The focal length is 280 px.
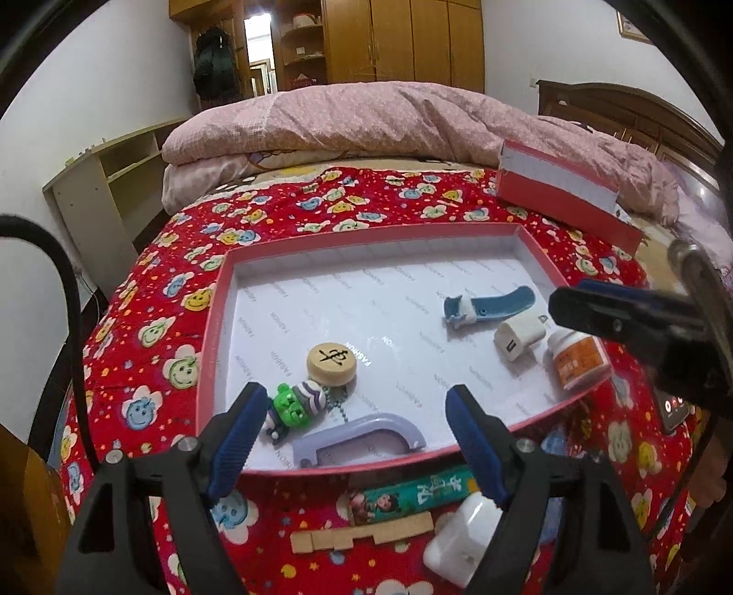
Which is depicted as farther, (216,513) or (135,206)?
(135,206)

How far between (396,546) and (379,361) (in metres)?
0.122

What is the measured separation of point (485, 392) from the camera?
17.1cm

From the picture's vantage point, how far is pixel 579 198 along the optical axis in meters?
0.292

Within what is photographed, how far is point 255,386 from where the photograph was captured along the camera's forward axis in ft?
0.357

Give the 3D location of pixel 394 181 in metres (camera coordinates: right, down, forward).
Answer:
(0.068, -0.228, 0.444)

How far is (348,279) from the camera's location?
0.236m

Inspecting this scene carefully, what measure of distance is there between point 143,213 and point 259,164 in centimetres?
138.1

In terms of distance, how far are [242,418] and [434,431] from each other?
11.8 cm

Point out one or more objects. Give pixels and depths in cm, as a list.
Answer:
- red box (564,192): 30.2 cm
- red quilt (284,215): 35.6 cm
- blue clipper (488,307): 20.0 cm
- charger (520,338): 16.7 cm
- green tube (412,497): 12.6 cm
- tray (216,316): 18.4 cm

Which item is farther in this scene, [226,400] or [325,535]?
[226,400]

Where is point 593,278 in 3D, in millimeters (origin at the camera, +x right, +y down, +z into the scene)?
(278, -40, 238)

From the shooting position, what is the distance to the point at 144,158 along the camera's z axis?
3.429 feet

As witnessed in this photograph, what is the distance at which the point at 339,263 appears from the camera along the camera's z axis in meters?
0.245

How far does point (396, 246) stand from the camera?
243 millimetres

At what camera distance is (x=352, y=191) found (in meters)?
0.409

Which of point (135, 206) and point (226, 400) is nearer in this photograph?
point (226, 400)

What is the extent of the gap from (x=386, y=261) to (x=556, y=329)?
166 mm
